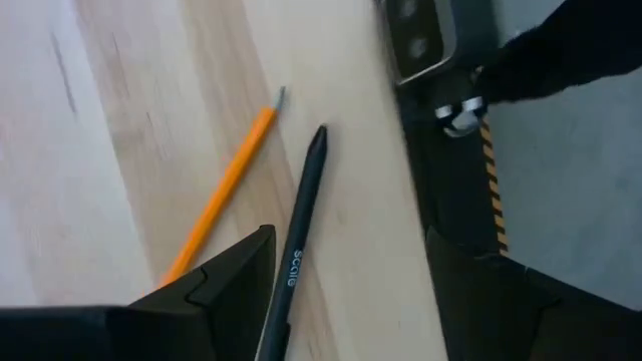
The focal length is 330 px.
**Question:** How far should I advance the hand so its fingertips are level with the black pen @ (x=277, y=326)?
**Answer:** ~0.031 metres.

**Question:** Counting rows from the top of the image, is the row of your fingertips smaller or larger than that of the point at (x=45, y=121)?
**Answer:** Larger.

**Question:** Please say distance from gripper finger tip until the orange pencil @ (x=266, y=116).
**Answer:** ~0.078 metres.

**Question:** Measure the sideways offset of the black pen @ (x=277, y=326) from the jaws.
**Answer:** 0.033 metres left.

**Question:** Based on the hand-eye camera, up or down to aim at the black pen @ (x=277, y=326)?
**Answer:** Down.

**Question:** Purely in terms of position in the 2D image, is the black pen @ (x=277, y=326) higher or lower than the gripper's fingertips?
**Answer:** Lower.

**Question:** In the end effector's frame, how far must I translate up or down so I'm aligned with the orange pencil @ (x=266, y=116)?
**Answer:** 0.032 metres up.

